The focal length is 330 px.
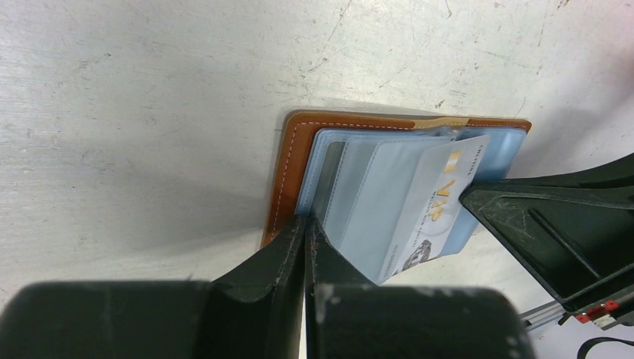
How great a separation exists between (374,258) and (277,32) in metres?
0.128

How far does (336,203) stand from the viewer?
148mm

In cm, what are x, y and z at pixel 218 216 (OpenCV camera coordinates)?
(-4.0, 1.5, 13.4)

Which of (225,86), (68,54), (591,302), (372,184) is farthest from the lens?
(591,302)

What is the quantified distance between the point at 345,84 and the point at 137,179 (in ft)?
0.264

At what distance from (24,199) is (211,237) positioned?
0.063m

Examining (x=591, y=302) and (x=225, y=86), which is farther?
(x=591, y=302)

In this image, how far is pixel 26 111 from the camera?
0.283 feet

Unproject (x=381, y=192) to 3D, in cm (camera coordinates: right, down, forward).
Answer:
(3.0, 0.6, 15.6)

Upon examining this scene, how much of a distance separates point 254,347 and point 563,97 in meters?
0.232

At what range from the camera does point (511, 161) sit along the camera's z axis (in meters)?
0.205

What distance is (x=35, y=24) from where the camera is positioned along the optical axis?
7.8cm

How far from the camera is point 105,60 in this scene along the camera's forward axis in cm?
8.8

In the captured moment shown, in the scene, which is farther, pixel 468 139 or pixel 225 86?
pixel 468 139

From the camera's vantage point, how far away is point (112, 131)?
98 millimetres

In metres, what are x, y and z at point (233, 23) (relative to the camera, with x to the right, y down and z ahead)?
(-0.024, -0.045, 0.097)

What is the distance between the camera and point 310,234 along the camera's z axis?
0.379 feet

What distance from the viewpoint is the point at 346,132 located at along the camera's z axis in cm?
13.3

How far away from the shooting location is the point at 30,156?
0.092 m

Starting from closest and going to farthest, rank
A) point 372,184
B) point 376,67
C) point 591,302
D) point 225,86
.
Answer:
point 225,86
point 376,67
point 372,184
point 591,302

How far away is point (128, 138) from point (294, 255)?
62 mm

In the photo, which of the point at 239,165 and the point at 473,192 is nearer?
the point at 239,165

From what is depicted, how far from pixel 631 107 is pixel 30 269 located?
1.228 feet
